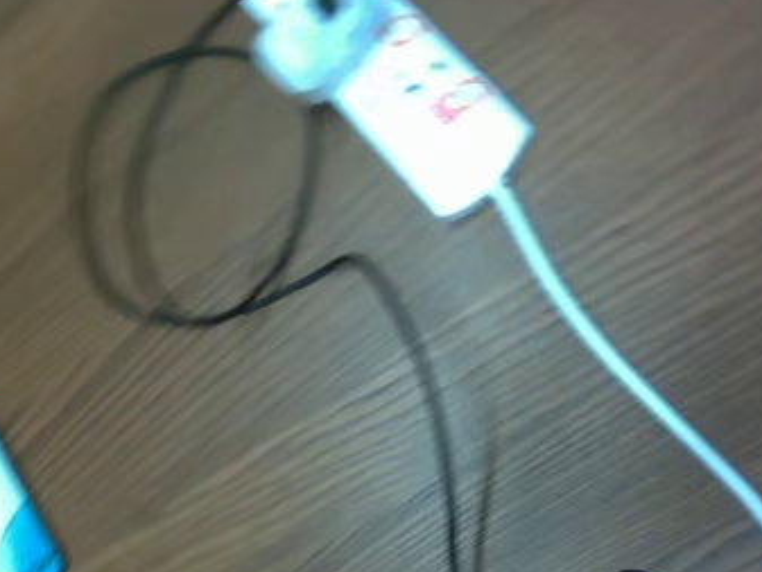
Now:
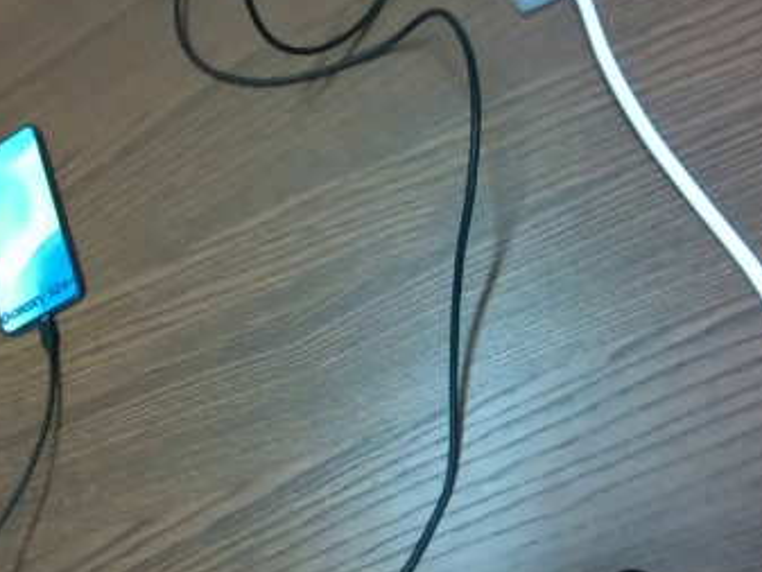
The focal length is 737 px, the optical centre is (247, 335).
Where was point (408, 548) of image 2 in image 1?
out of view
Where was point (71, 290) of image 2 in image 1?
[54, 566]
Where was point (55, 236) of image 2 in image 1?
[22, 507]
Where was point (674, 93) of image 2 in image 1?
[627, 303]
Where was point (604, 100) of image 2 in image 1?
[555, 316]
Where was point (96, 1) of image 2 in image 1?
out of view
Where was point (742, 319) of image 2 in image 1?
[742, 542]
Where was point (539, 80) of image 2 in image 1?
[484, 298]
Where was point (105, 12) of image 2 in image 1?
[9, 250]
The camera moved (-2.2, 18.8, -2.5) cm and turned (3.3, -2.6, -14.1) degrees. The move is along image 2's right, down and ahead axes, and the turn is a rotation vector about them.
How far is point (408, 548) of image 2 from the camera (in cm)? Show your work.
Match in image 1: out of view, so can't triangulate
Depth by eye ≈ 41.1 cm
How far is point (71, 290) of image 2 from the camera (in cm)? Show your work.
Match in image 1: (54, 566)
Lens distortion: small
Corrected for the turn = (54, 566) rotated by (-3.3, 2.6, 14.1) degrees = (30, 559)
Disparity in y = 559 - 290 = 269 px
Pixels from centre = 559 - 335 = 224 px
Depth = (focal length × move down - pixels from centre × move ahead) / disparity = (737 × 18.8 - 224 × (-2.5)) / 269 = (13855.6 - (-560)) / 269 = 14415.6 / 269 = 53.6 cm
